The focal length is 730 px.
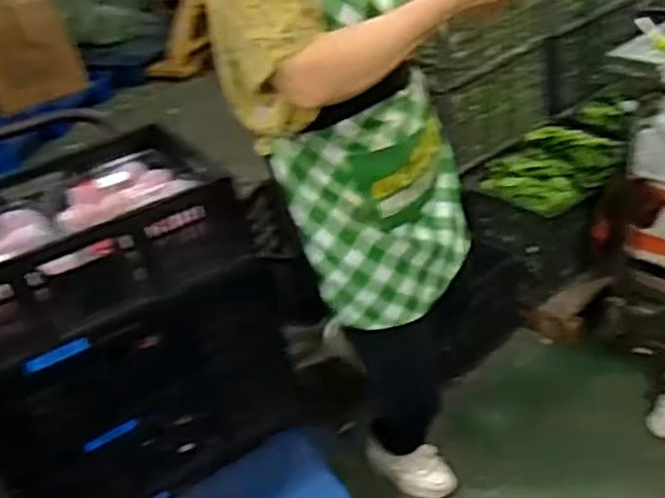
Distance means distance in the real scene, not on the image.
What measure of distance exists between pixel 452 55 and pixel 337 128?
0.921 metres

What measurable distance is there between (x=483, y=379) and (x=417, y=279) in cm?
56.9

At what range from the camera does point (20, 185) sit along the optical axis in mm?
1599

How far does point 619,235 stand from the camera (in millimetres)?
1853

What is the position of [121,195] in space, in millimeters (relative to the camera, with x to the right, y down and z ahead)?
(-410, -101, 1556)

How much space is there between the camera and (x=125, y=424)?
1.536 meters

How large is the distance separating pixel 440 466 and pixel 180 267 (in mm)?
749

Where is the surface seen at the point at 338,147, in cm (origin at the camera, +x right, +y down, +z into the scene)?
(1.8, -17.0, 126.0)

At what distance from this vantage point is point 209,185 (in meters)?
1.408

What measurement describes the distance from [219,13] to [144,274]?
0.546 metres

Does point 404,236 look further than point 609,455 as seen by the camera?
No

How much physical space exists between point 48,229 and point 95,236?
0.260 metres

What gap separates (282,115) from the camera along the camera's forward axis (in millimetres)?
1190

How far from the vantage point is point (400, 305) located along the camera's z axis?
54.87 inches

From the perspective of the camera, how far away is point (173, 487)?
1.615 meters

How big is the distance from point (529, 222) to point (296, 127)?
102.0 centimetres

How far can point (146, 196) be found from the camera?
1545 millimetres

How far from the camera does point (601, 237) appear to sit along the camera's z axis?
6.255ft

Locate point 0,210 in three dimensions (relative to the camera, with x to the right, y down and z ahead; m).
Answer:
(-0.624, -0.067, 1.529)

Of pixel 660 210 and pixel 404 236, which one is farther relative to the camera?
pixel 660 210
